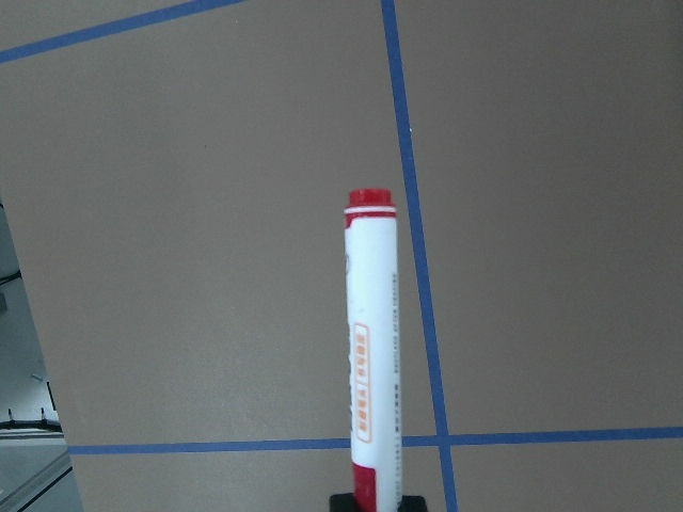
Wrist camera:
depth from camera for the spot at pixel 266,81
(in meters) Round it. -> 0.41
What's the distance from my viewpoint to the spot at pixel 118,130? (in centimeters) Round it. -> 44
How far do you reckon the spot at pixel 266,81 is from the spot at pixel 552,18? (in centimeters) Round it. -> 22
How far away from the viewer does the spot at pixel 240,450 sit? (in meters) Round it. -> 0.48
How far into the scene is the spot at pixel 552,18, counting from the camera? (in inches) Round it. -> 14
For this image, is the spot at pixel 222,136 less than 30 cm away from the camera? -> No
